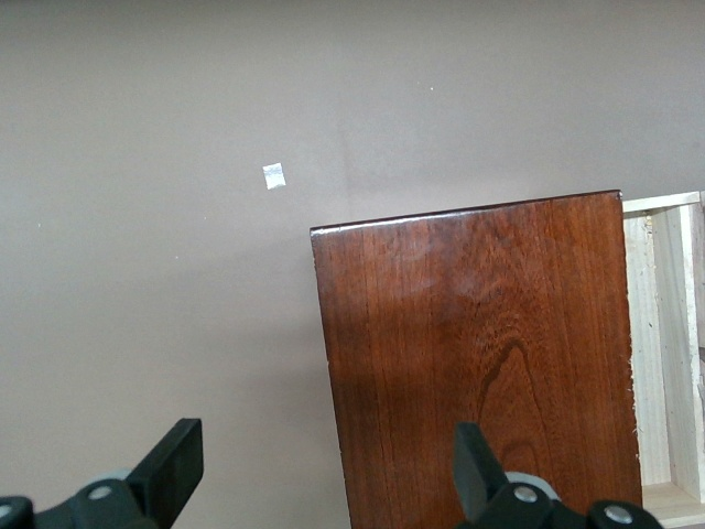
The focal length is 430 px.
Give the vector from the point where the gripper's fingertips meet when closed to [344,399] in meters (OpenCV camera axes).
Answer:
(0.000, 0.048, 0.196)

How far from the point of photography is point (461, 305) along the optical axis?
354 millimetres

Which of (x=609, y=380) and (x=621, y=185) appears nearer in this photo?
(x=609, y=380)

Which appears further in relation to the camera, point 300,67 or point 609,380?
point 300,67

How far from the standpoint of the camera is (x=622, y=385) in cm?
35.9

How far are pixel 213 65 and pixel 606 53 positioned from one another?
0.50m

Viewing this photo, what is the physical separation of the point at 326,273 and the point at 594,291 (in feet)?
0.73

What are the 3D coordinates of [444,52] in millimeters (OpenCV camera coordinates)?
(112, -275, 538)

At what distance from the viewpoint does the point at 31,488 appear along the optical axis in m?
0.59

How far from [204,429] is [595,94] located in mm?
679

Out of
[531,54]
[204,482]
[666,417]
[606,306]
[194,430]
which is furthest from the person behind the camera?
[204,482]

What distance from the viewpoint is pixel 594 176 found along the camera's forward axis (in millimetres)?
552

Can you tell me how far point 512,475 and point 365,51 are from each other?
49.7cm

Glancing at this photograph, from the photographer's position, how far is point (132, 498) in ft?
0.35

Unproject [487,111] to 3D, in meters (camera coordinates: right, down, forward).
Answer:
(0.168, -0.202, 0.544)

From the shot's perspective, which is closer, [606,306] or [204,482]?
[606,306]

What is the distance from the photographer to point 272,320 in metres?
0.57

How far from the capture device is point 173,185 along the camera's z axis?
0.55 meters

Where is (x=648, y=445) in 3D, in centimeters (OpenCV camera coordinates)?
(31.0, 18.7, 44.9)

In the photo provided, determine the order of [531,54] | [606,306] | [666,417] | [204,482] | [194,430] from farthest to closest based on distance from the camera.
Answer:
[204,482]
[531,54]
[666,417]
[606,306]
[194,430]

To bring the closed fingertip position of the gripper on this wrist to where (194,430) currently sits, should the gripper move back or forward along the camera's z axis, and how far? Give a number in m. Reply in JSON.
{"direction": "back", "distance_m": 0.018}

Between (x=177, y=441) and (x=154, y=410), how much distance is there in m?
0.51

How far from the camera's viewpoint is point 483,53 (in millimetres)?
538

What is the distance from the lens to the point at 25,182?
0.55 metres

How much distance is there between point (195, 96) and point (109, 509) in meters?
0.54

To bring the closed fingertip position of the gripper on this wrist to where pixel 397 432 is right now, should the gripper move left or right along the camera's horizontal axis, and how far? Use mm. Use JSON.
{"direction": "right", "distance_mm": 45}

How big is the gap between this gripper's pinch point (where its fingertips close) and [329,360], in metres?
0.19
